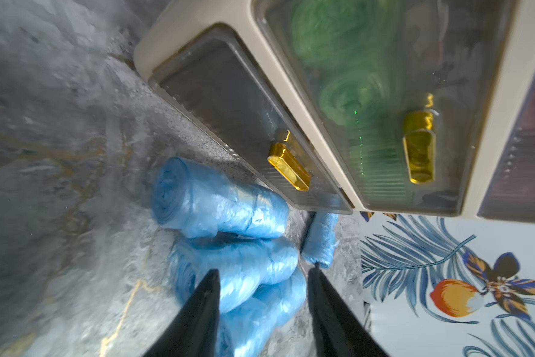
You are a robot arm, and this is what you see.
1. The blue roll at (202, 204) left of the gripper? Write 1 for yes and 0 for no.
1
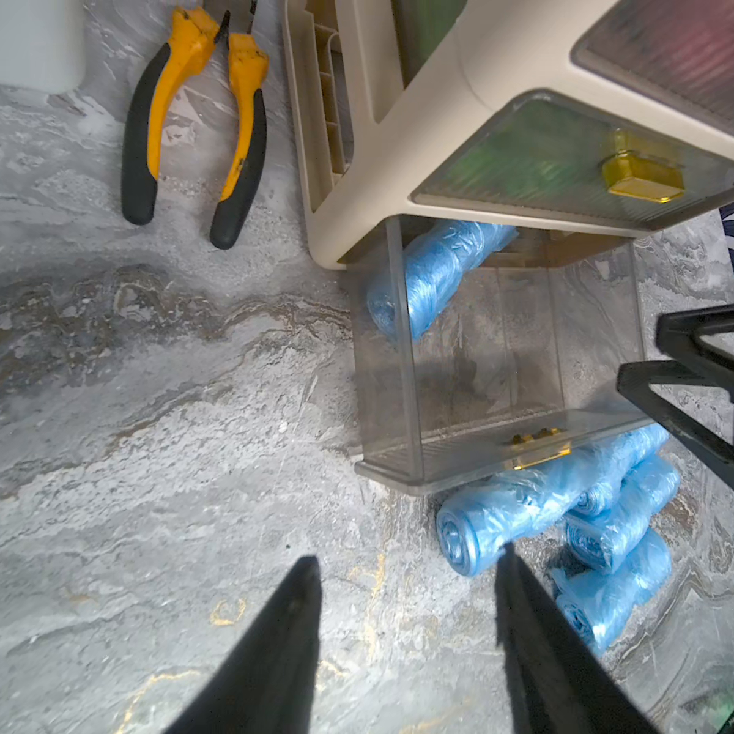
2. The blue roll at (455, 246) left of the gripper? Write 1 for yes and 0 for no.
0
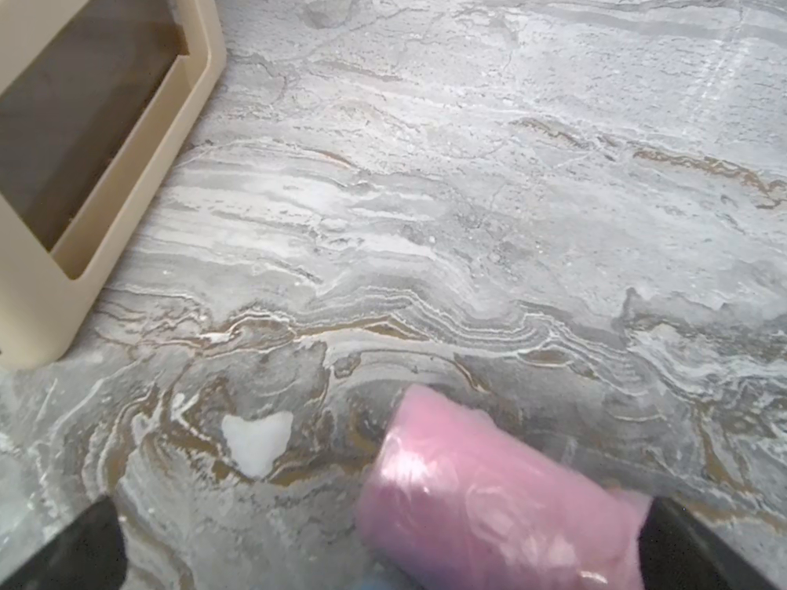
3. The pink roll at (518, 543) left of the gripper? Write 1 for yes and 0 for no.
0
